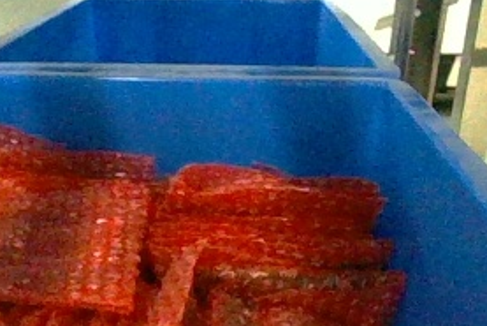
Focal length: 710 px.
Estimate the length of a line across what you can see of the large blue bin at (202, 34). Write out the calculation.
Actual size ≈ 34.9 cm
Endpoints: (13, 32), (366, 37)
Apparent size = √((366 - 13)² + (37 - 32)²) = 353 px
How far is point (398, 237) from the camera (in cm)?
42.5
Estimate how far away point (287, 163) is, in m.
0.539
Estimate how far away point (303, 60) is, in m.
0.981
